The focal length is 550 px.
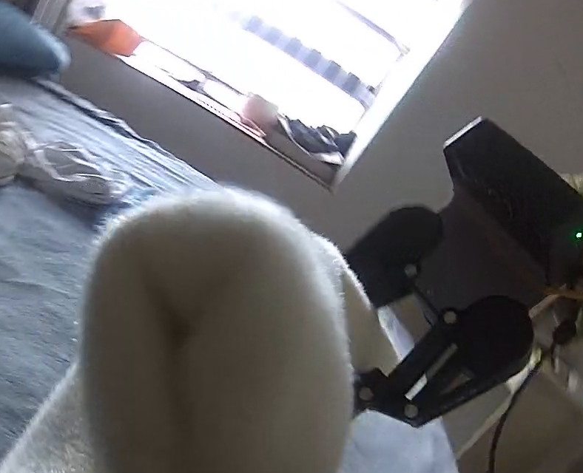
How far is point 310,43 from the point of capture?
2743mm

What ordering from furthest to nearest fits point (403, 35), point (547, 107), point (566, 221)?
1. point (403, 35)
2. point (547, 107)
3. point (566, 221)

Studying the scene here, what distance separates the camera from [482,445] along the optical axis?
1.62 metres

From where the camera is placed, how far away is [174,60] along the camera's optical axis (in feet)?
8.63

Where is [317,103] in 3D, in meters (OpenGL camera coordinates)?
(0.144, 0.680, -2.771)

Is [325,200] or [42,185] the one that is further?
[325,200]

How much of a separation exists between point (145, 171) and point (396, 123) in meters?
1.25

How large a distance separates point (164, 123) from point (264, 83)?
749mm

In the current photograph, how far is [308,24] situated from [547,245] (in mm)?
2708

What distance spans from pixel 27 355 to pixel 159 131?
1892mm

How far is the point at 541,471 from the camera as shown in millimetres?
1528

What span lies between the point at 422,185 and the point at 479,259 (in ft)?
6.16

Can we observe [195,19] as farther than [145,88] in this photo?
Yes

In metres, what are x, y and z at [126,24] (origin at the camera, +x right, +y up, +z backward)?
(-0.691, 0.967, -2.255)

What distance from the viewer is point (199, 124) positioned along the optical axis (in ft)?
7.23

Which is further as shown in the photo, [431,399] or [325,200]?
[325,200]

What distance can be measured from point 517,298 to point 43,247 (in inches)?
20.94

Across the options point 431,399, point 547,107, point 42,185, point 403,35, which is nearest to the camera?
point 431,399

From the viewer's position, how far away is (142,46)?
2392 mm

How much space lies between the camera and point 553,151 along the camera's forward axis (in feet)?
6.74

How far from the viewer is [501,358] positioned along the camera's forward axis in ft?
0.93

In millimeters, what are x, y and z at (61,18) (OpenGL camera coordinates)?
(-931, 974, -2086)

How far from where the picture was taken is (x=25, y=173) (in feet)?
2.47
